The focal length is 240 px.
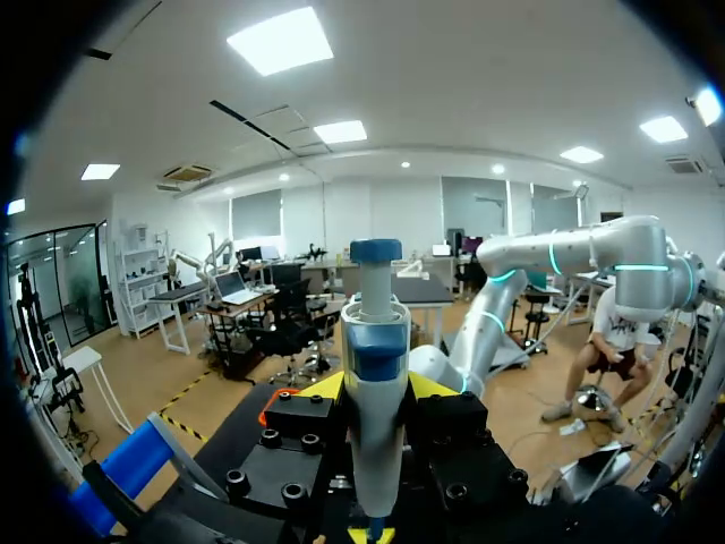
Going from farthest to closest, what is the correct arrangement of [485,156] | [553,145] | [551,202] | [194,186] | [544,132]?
1. [551,202]
2. [194,186]
3. [485,156]
4. [553,145]
5. [544,132]

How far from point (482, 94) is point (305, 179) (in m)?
3.934

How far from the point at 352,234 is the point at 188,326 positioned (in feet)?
12.547

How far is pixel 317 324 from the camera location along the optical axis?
204.1 cm

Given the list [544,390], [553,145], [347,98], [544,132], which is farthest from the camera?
[553,145]

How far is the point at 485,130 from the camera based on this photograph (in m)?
2.456

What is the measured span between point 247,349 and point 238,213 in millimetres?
4406

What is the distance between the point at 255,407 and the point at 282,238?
5.272 meters

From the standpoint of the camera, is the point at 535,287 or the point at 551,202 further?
the point at 551,202

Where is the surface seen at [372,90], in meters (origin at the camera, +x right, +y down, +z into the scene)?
(-0.019, -1.784, 1.695)

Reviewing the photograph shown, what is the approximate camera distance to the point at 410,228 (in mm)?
5069

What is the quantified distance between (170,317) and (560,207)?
9.183 metres

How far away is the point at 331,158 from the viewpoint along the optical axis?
3.417m

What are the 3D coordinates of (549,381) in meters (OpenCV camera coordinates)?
(1.606, 0.896, 1.633)

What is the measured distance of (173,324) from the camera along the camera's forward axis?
10.526 ft

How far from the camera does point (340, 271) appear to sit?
4234mm

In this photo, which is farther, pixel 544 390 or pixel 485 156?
pixel 485 156

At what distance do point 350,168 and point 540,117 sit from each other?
11.116 feet

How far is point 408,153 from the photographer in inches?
131.88

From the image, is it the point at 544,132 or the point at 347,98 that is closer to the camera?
the point at 347,98

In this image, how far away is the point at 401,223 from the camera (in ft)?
16.607

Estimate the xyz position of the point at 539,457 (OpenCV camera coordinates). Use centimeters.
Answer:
(102.0, 107.3, 91.7)

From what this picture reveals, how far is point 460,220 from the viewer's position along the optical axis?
16.473ft
